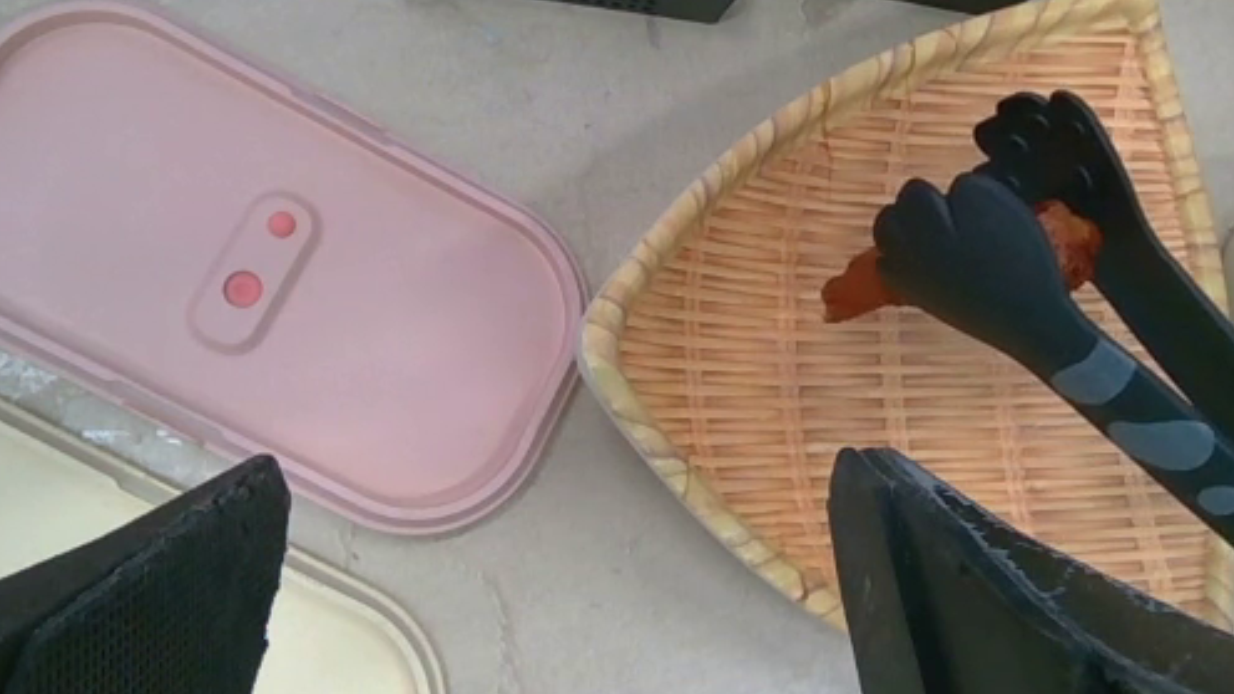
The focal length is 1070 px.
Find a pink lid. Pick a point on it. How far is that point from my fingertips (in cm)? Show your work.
Where the fingertips would meet: at (576, 466), depth ≈ 14.8 cm
Pink lid: at (165, 225), depth ≈ 29.6 cm
Forward = object depth − fingertip depth = 29.6 − 14.8 = 14.8 cm
Right of the fingertips ≈ -12.2 cm
Down from the fingertips ≈ -4.2 cm
Distance = √(forward² + right² + down²) = √(14.8² + (-12.2)² + (-4.2)²) = 19.6 cm
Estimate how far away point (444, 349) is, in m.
0.309
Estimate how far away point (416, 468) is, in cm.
30.3
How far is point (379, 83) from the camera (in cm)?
32.0
